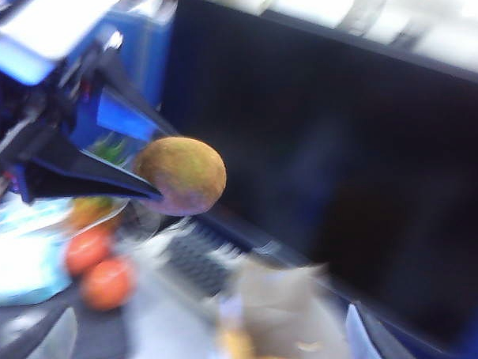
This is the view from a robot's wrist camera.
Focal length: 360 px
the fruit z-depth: 23.4 cm
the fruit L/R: Left
